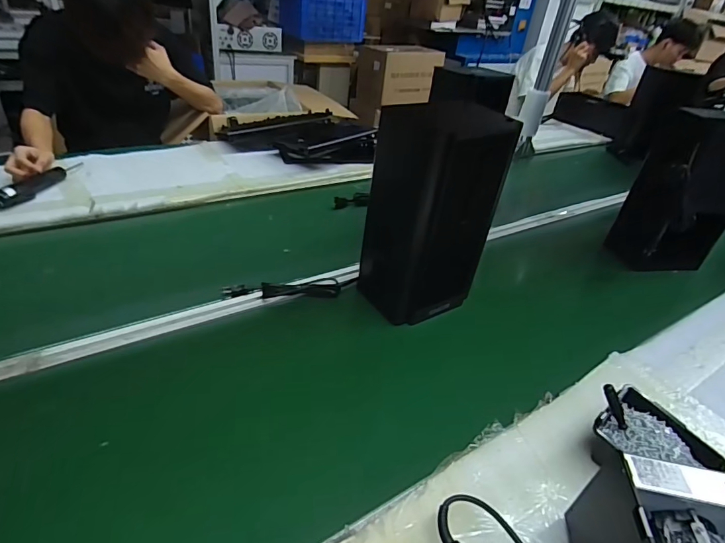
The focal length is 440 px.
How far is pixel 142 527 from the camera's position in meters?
0.69

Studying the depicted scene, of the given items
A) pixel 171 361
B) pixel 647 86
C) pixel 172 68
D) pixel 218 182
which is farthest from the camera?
pixel 647 86

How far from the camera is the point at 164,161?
1290mm

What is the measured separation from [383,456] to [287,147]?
98.4 centimetres

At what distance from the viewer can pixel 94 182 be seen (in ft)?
3.69

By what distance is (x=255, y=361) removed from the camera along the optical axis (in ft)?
2.70

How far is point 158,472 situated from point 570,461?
0.63 m

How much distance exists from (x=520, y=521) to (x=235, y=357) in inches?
20.90

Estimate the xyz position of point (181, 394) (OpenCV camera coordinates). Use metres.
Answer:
(-0.314, 0.214, 0.767)

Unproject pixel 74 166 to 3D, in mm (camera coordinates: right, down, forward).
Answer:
(-768, -280, 1178)

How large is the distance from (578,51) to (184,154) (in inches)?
83.50

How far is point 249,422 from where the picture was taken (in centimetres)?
79.7

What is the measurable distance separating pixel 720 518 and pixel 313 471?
0.57 m

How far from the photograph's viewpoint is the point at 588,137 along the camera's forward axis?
88.24 inches

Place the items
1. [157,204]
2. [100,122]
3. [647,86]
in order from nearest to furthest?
1. [157,204]
2. [100,122]
3. [647,86]

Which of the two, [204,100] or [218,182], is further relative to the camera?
[204,100]

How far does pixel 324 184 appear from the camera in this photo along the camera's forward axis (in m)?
1.28

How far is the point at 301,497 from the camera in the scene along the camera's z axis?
0.76 metres

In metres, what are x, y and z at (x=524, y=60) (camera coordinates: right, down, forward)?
(0.902, -1.174, 2.456)

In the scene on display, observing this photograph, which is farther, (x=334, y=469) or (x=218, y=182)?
(x=218, y=182)

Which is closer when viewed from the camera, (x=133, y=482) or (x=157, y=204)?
(x=133, y=482)

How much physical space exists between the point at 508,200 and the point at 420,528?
1636mm

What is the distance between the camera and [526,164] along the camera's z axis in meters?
1.88
